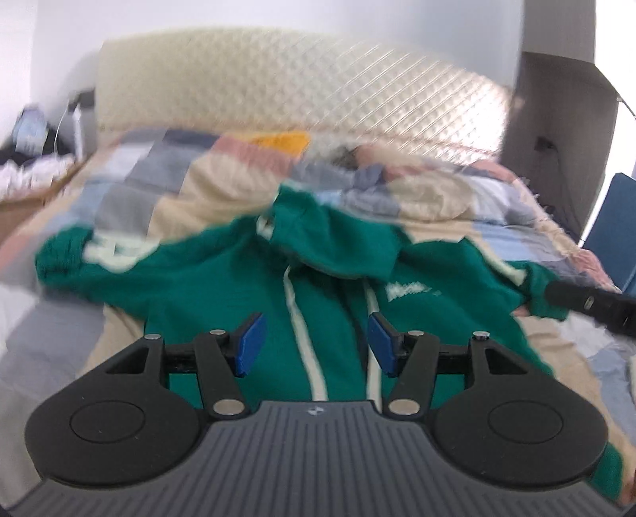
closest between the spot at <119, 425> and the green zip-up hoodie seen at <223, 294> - The spot at <119, 425>.
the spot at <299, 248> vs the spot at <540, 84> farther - The spot at <540, 84>.
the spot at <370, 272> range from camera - 45.1cm.
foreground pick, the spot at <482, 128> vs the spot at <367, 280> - The spot at <367, 280>.
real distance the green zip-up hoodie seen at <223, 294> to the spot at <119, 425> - 37.2cm.
